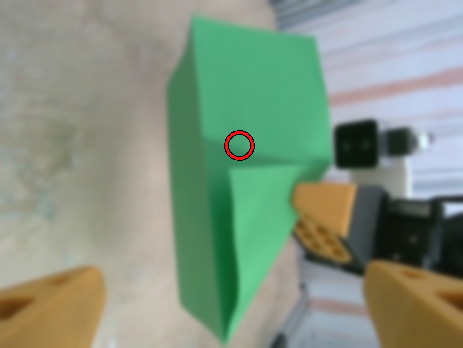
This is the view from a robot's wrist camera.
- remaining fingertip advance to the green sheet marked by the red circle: 9.2 cm
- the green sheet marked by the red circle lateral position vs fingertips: right by 0.5 cm
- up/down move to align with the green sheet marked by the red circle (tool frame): up by 1.1 cm
